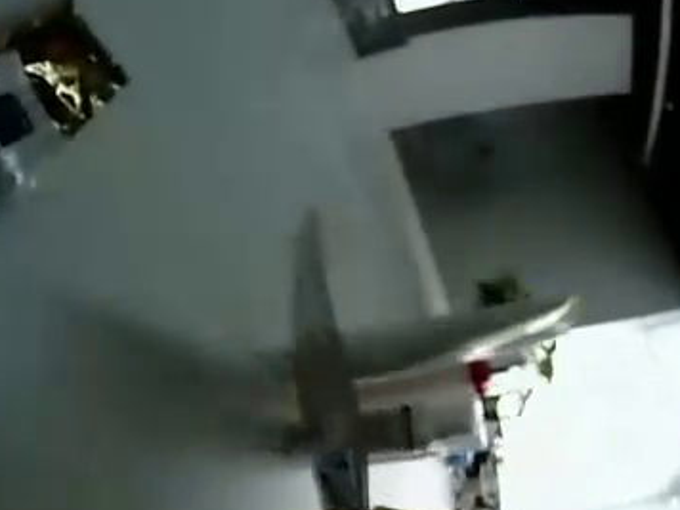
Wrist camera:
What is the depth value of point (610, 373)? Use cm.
207.3
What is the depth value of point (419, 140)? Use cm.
340.7
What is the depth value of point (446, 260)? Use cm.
284.4
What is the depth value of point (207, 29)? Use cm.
26.8
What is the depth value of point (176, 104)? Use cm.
21.6
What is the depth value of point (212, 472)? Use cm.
16.4
